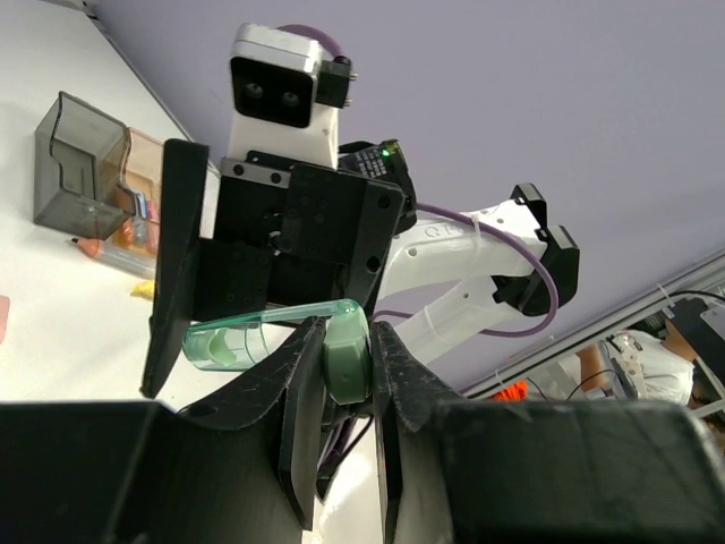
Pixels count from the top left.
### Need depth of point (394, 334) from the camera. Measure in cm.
12.4

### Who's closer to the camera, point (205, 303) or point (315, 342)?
point (315, 342)

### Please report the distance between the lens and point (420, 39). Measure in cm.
71.4

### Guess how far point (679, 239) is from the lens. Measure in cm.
73.5

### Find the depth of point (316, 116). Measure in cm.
23.3

